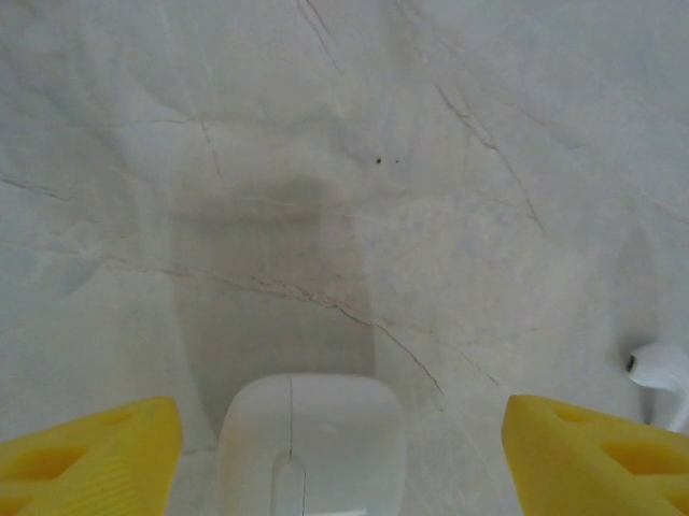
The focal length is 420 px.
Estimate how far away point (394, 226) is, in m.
0.11
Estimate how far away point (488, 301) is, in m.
0.12
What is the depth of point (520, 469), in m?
0.08
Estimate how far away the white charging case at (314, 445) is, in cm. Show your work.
Physical span ≈ 4.4 cm
Endpoints: (220, 445), (405, 445)
Span in the image = 405 - 220 = 185 px
Distance = focal length * physical span / span in the image = 420 * 4.4 / 185 = 10.0 cm
